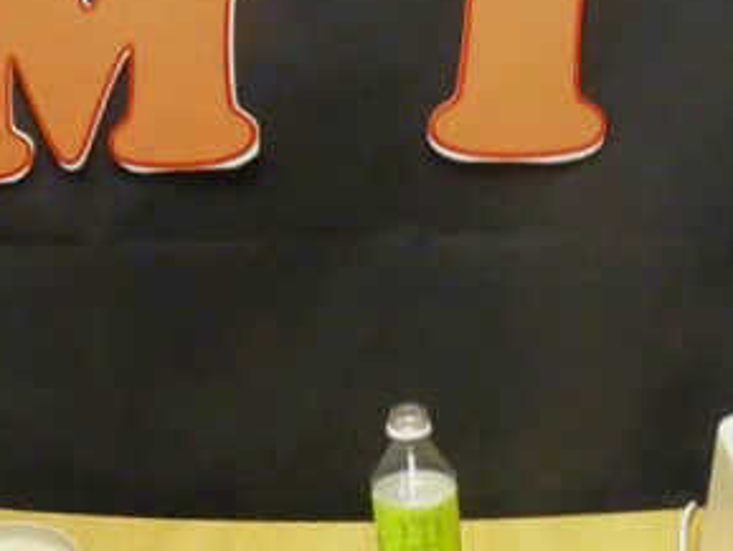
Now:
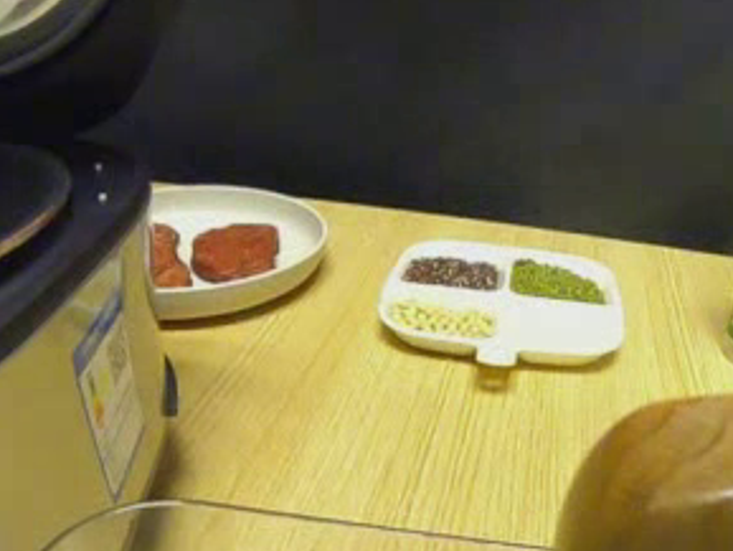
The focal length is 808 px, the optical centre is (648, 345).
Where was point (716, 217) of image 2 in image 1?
hidden
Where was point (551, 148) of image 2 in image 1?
[265, 444]
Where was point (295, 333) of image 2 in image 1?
out of view
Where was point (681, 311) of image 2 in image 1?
out of view
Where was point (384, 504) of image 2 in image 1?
out of view
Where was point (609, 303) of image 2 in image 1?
out of view
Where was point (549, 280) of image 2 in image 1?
out of view
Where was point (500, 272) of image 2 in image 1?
out of view
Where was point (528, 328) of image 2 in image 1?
out of view
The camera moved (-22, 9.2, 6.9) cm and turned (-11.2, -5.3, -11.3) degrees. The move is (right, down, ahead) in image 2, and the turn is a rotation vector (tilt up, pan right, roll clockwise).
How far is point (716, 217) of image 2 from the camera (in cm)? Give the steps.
Match in image 1: hidden, so can't triangulate
Depth by eye ≈ 72.2 cm
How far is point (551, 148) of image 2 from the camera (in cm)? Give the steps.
Match in image 1: (265, 444)
Lens distortion: too large to triangulate
Depth by eye ≈ 68.3 cm
